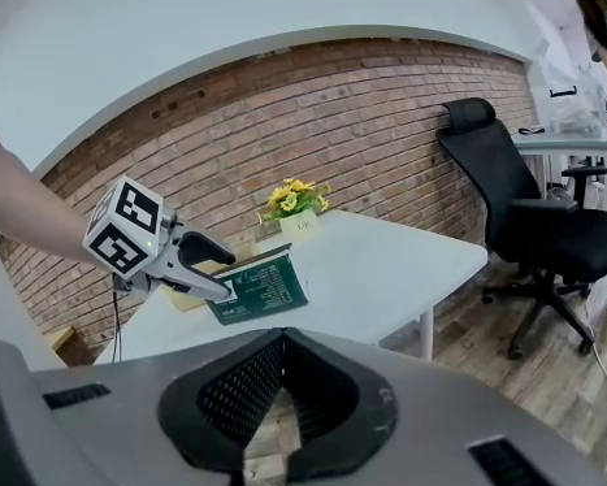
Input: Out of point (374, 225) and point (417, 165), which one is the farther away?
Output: point (417, 165)
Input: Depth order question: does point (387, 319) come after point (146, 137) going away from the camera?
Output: nope
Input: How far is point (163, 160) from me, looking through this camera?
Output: ~0.597 metres
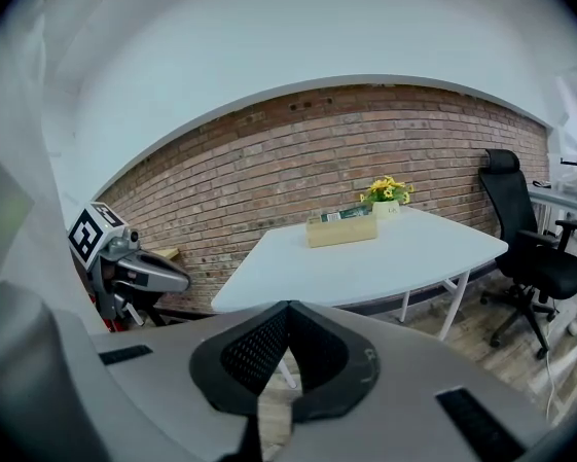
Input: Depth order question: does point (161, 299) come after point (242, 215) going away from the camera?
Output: yep
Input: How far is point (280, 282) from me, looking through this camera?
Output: ~0.372 metres
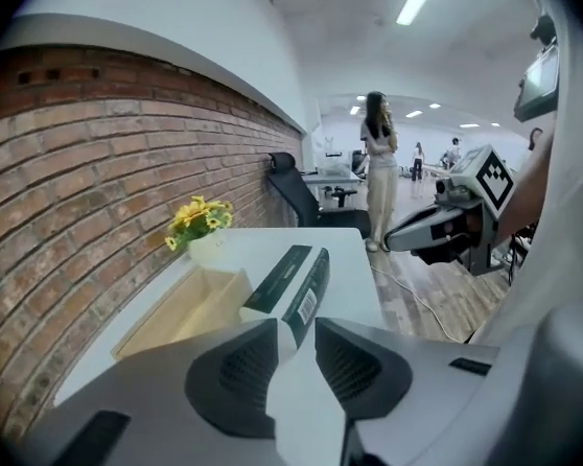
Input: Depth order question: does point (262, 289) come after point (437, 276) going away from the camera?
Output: nope
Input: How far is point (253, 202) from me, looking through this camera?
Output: ~1.038 metres
